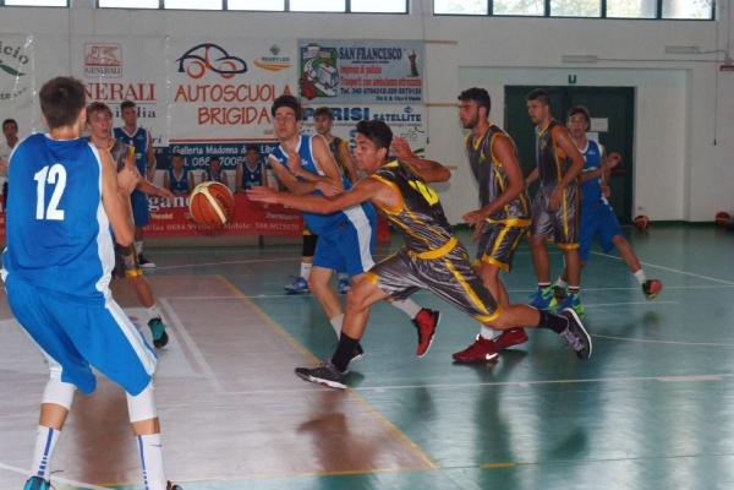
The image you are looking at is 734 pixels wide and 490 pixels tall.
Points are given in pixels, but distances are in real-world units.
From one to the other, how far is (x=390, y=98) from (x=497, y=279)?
12629 mm

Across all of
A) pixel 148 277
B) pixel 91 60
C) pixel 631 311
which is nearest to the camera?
pixel 631 311

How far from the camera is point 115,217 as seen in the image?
4.42 meters

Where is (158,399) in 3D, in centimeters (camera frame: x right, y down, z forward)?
(-136, 101, 678)

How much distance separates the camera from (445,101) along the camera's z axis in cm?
2084

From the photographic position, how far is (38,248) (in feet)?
14.3

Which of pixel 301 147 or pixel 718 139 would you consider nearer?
pixel 301 147

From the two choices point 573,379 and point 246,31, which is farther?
point 246,31

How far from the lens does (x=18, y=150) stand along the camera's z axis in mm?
4438

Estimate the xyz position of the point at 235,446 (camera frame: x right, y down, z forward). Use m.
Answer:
(-0.72, 1.10, 5.64)

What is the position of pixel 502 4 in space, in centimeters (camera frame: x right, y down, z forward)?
(273, -485, 2091)

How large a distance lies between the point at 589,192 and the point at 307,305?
10.8 ft

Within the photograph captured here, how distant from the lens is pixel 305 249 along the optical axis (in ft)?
39.7

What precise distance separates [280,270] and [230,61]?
698cm

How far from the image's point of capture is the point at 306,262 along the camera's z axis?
39.6 feet

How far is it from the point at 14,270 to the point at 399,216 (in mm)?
2886

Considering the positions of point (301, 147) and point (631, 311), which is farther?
point (631, 311)

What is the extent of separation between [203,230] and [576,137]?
8285 mm

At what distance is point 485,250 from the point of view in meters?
8.36

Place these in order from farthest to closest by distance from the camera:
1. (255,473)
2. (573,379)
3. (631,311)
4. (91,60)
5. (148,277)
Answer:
(91,60) → (148,277) → (631,311) → (573,379) → (255,473)

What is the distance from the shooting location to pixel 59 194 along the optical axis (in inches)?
170

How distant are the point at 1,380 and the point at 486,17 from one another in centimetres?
1530

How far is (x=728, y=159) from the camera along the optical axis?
22.2 m
